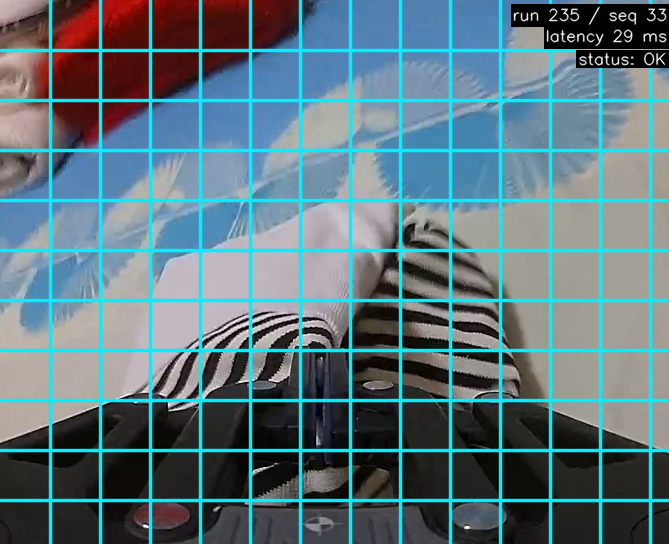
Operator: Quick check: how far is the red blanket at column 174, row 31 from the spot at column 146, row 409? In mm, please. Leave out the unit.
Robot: 988
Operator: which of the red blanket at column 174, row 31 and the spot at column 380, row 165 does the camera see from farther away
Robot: red blanket at column 174, row 31
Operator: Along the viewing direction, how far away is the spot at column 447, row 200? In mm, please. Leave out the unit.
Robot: 440
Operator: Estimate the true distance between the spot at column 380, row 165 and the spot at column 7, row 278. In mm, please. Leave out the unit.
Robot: 720
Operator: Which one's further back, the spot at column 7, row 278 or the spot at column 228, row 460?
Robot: spot at column 7, row 278
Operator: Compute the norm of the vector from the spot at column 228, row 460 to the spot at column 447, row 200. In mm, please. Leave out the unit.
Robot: 391
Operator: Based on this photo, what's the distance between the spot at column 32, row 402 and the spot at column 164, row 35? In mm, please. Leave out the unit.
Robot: 709
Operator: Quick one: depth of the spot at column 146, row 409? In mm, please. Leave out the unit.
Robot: 87
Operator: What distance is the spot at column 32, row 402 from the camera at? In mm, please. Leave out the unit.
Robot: 538
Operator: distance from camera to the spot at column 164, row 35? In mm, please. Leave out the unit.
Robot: 915
